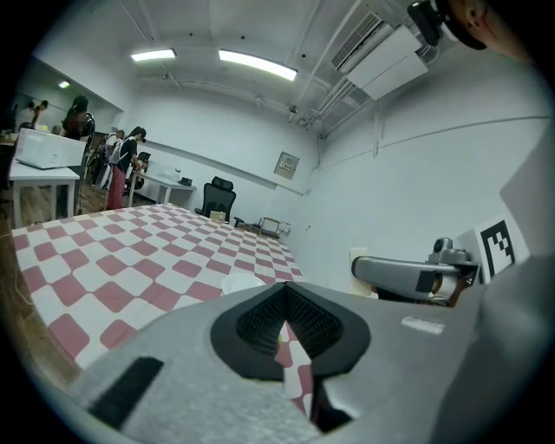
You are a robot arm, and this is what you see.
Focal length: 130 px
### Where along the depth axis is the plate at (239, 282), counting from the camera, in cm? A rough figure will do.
39

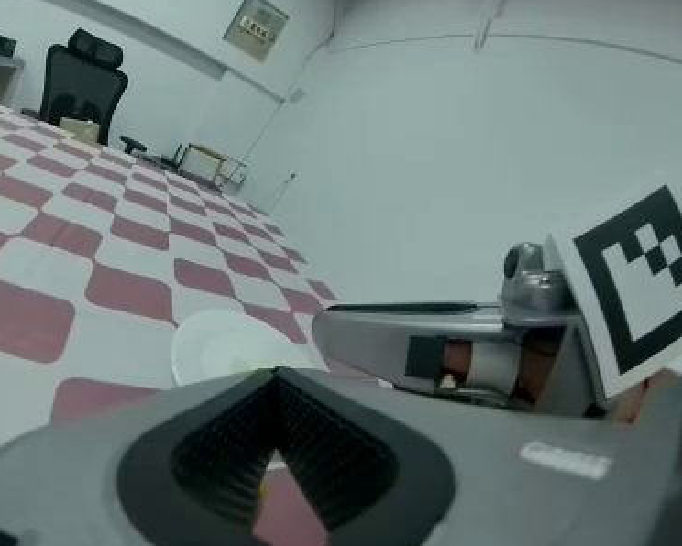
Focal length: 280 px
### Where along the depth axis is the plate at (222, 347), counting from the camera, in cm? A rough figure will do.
25

